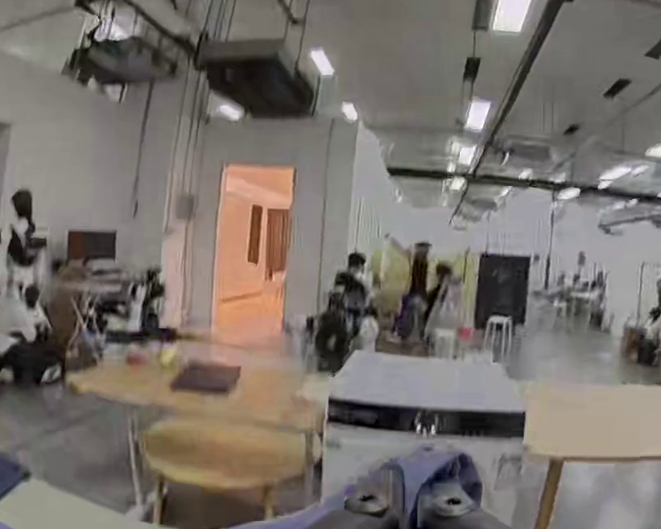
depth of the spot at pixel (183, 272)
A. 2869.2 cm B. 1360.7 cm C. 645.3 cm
C. 645.3 cm
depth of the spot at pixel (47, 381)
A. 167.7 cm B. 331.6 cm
B. 331.6 cm
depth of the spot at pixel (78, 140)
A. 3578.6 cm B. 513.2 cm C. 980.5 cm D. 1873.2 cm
B. 513.2 cm
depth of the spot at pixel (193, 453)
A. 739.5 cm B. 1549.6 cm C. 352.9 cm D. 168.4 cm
D. 168.4 cm
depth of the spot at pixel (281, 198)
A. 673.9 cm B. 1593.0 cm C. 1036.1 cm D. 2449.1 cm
A. 673.9 cm
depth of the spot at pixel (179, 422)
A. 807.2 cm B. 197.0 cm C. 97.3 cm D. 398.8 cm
B. 197.0 cm
